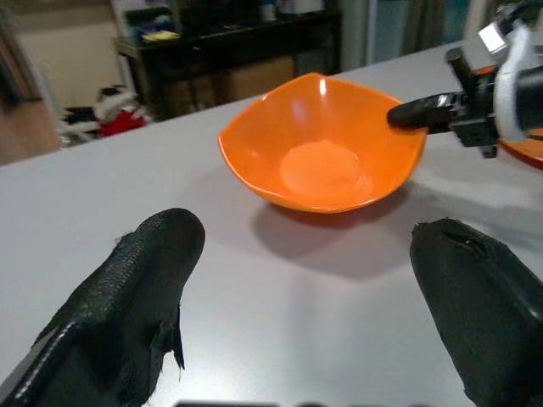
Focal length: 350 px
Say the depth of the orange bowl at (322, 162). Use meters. 0.404
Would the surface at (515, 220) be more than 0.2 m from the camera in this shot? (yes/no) Yes
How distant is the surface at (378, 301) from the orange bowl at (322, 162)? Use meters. 0.186
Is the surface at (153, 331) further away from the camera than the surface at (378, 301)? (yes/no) No
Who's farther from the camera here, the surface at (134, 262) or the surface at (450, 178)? surface at (450, 178)
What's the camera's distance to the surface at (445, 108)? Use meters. 0.301
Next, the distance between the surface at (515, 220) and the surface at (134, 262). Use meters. 0.370
